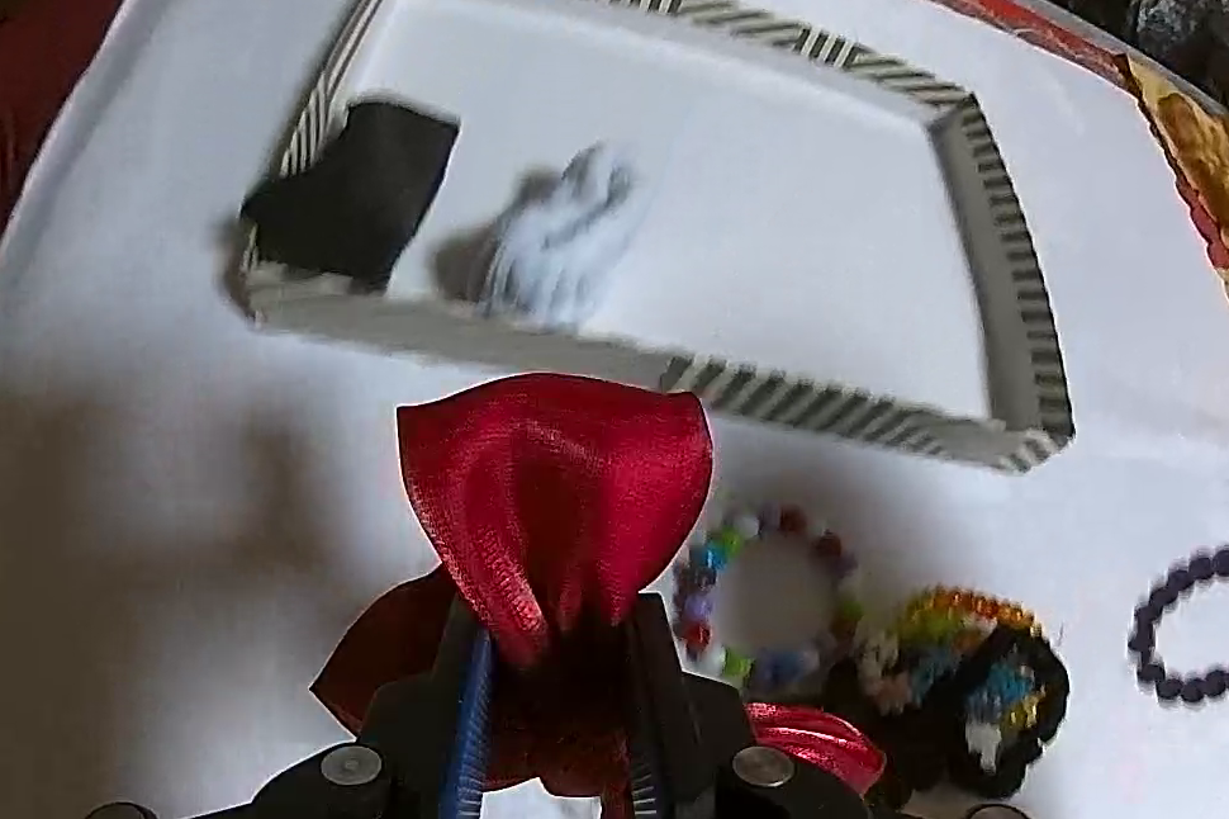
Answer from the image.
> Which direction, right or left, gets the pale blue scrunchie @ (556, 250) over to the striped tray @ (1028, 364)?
Right.
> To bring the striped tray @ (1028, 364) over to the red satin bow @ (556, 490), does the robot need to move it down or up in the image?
Down.
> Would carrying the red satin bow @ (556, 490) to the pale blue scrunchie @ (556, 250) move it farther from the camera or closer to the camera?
Farther.
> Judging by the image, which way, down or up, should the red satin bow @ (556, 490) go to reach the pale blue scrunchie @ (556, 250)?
Up.
